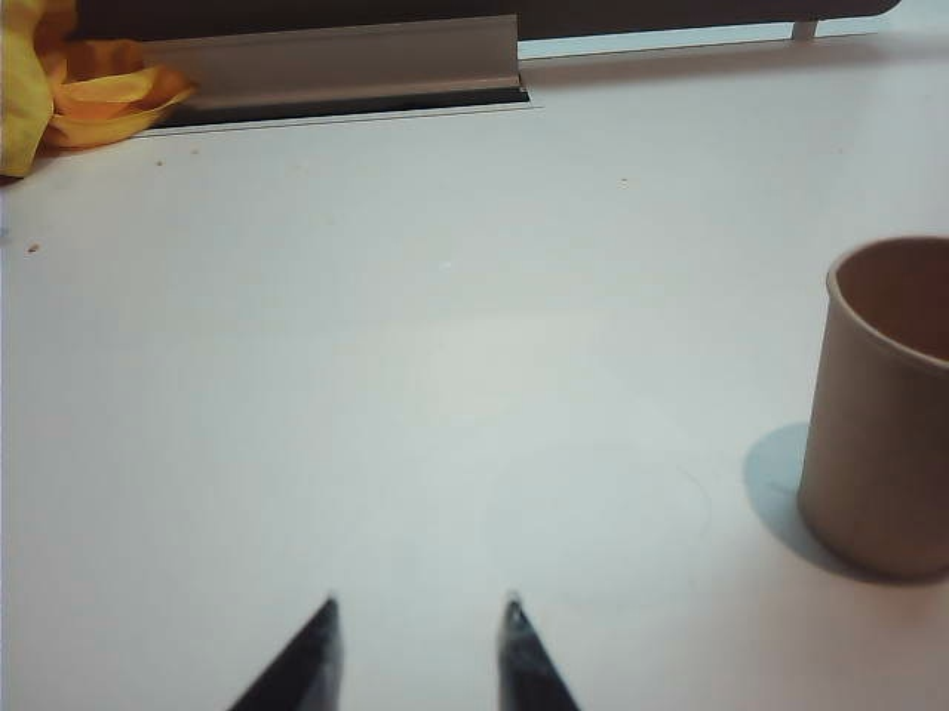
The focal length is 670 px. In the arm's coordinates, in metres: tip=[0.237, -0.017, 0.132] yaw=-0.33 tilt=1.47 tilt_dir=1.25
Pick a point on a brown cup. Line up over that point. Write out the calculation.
Brown cup: pixel (883, 408)
Where the gripper would land: below the picture
Gap right in the picture ≈ 0.114 m
Gap up in the picture ≈ 0.092 m
Picture right, in the arm's axes = (cos(yaw), sin(yaw)) = (cos(-0.33), sin(-0.33)) = (0.946, -0.324)
Picture up, in the arm's axes = (-sin(yaw), cos(yaw)) = (0.324, 0.946)
Move = gap right · picture right + gap up · picture up = 0.114 · (0.946, -0.324) + 0.092 · (0.324, 0.946) = (0.138, 0.050) m
Target = tip + move = (0.237, -0.017) + (0.138, 0.050) = (0.375, 0.033) m
Length of the move = √(0.138² + 0.050²) = 0.147 m
Lined up before the move (within 0.02 m)? 0.147 ≥ 0.02, so no
